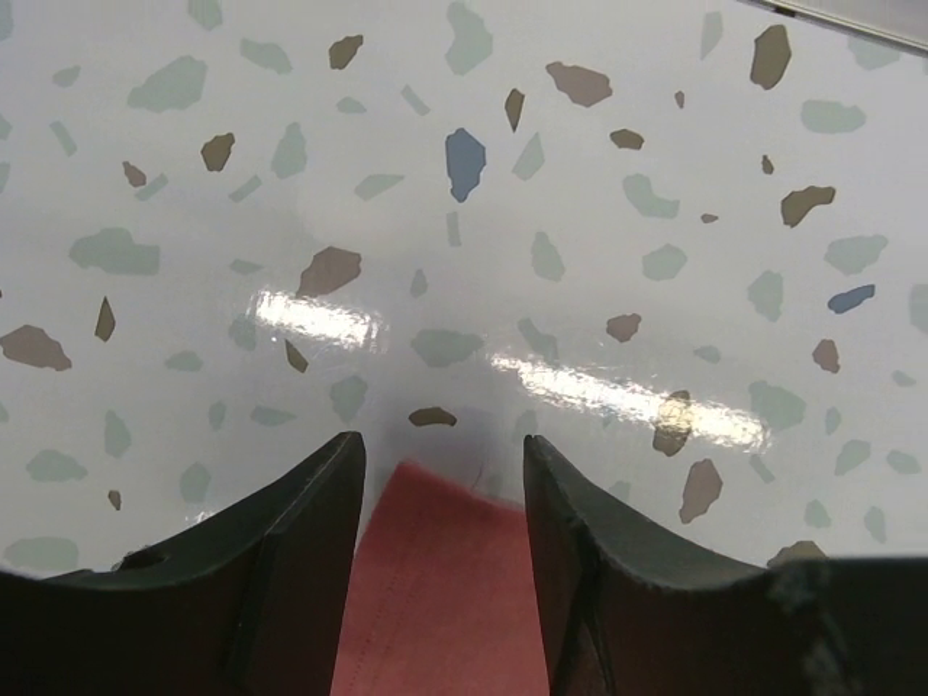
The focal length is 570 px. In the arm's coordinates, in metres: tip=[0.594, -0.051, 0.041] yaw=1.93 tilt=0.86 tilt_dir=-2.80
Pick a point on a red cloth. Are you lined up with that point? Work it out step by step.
Red cloth: pixel (440, 609)
Where the gripper would land if lowered straight down: (443, 434)
Error right in the image: about 0.000 m
Error up in the image: about -0.053 m
Image right, in the arm's axes = (cos(yaw), sin(yaw)) = (cos(1.93), sin(1.93)) = (-0.352, 0.936)
Image up, in the arm's axes = (-sin(yaw), cos(yaw)) = (-0.936, -0.352)
Move = error right * image right + error up * image up = 0.000 * (-0.352, 0.936) + (-0.053) * (-0.936, -0.352) = (0.050, 0.019) m
Goal = tip + move = (0.594, -0.051) + (0.050, 0.019) = (0.644, -0.032) m
Length of the move = sqrt(0.050^2 + 0.019^2) = 0.053 m
Lined up (within 0.02 m)? 0.053 >= 0.02, so no
